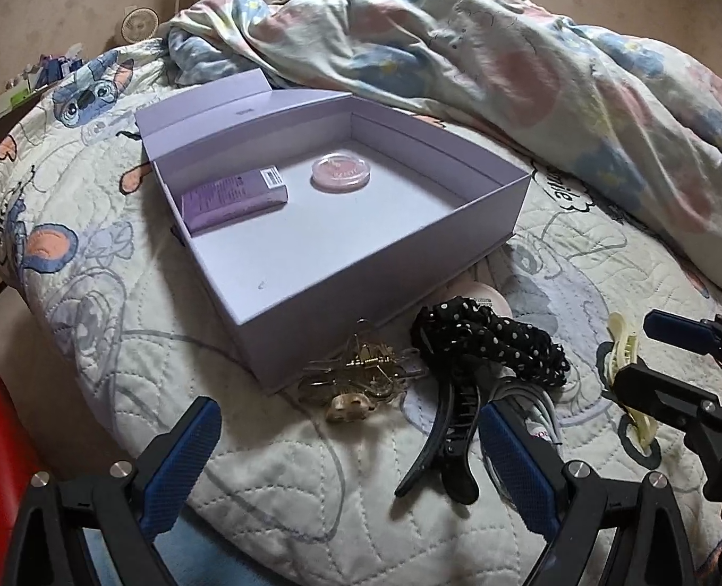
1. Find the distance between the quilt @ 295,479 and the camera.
12.6 centimetres.
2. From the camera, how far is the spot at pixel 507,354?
15.2 centimetres.
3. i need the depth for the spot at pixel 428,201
26.8 centimetres.
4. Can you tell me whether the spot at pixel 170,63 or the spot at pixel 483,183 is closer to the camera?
The spot at pixel 483,183.
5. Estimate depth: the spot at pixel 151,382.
14.4 centimetres.
